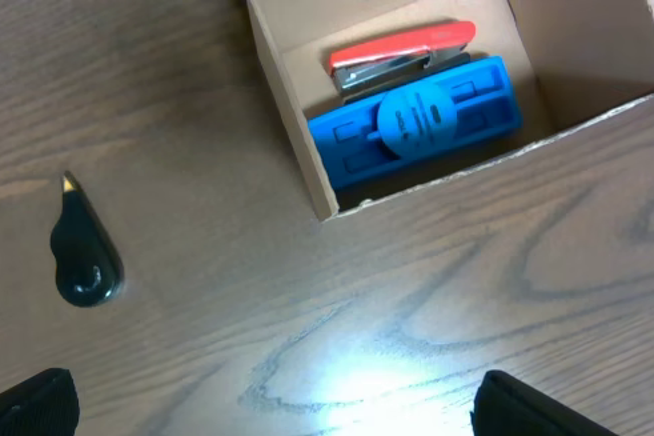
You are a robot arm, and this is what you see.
Prompt: Turning the photo 90 degrees so its left edge becomes the bottom, would the red stapler be below or above the gripper?
A. below
B. above
Response: B

Prompt: Starting from the middle of the photo, should the arm slide left or right to touch the blue case at (446,112)?
A. right
B. left
Response: A

